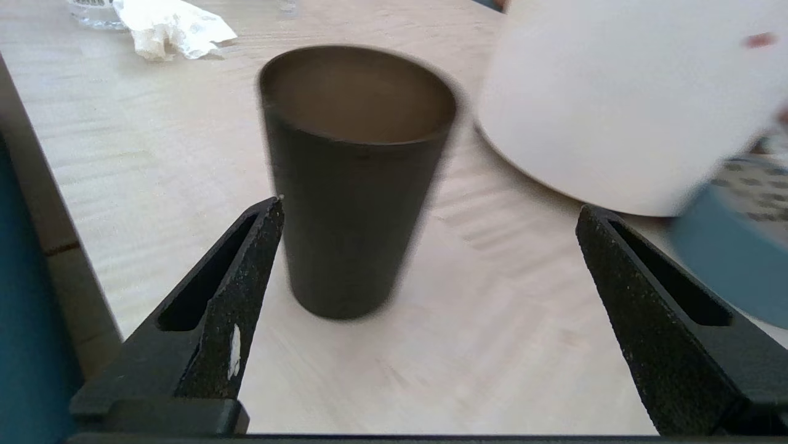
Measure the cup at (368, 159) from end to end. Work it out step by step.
Actual size ≈ 12.5 cm
Edges: (350, 46), (391, 296)
Size in pixels = √((391 − 350)² + (296 − 46)²) = 253 px
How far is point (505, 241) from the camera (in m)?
0.274
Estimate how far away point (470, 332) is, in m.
0.216
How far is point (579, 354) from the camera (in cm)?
21.7
